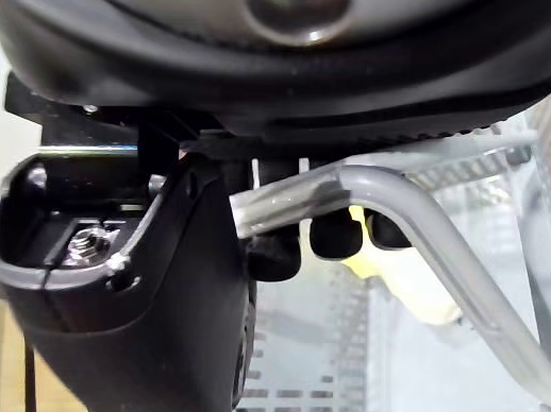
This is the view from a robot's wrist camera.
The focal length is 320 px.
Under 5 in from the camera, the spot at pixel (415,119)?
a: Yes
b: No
a: Yes
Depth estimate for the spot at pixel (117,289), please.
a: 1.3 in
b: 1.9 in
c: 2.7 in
b: 1.9 in
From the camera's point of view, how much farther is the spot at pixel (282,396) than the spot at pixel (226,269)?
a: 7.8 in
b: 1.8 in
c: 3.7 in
a: 7.8 in
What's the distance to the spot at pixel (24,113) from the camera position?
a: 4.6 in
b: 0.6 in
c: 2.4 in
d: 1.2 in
c: 2.4 in
